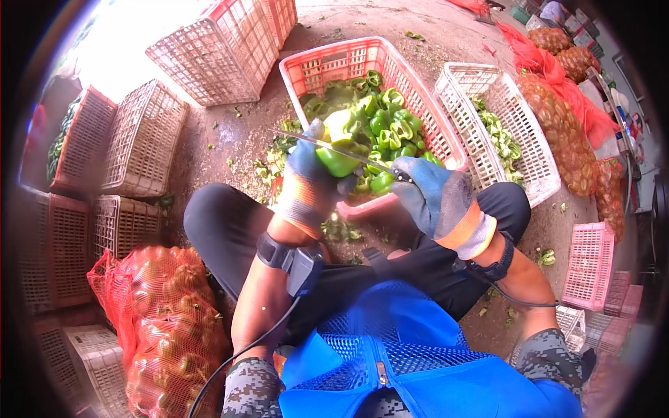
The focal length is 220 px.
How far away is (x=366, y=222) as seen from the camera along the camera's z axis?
0.734 m

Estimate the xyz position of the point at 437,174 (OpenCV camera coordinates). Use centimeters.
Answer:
(11.1, -5.6, 22.5)

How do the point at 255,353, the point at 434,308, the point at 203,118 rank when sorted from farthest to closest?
the point at 203,118
the point at 434,308
the point at 255,353

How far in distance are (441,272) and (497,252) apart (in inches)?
6.40

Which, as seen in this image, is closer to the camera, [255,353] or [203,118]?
[255,353]

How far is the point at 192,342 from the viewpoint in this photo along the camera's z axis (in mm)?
420

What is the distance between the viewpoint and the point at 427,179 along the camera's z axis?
8.65 inches

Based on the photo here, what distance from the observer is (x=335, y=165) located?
0.243 m

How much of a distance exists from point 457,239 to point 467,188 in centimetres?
6.2

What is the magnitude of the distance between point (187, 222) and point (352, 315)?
1.068 feet

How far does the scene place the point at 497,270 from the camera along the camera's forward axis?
23.3cm

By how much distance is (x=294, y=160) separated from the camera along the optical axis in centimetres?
23.5

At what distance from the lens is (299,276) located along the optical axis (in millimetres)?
243

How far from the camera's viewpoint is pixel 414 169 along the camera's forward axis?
225 millimetres

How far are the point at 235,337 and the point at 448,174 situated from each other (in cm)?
38.6

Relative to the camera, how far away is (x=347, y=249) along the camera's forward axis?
2.386ft

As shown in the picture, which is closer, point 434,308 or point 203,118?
point 434,308

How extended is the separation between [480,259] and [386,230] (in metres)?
0.492

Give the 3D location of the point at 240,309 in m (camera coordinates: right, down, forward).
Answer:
(-0.150, 0.129, 0.276)

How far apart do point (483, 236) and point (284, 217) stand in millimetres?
244

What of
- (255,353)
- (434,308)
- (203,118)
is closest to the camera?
(255,353)

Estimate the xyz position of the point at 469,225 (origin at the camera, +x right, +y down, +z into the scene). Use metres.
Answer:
(0.153, 0.002, 0.224)
